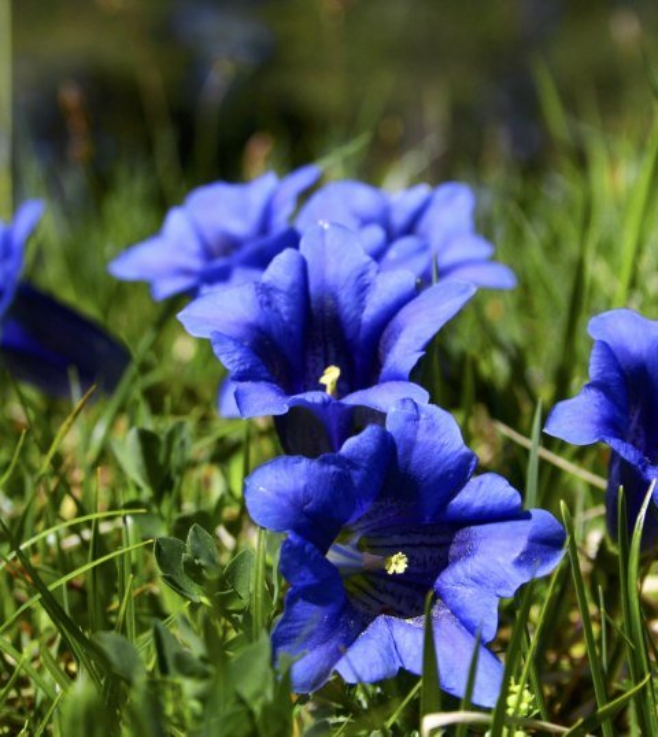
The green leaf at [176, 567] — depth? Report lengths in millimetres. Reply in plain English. I'd say 268 mm.
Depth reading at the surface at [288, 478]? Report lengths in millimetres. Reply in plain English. 258 mm from the camera.
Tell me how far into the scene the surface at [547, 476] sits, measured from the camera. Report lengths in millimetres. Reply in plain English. The surface at [547, 476] sits about 327 mm away.
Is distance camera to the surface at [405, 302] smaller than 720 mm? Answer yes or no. yes
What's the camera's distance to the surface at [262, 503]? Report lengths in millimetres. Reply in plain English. 256 mm.
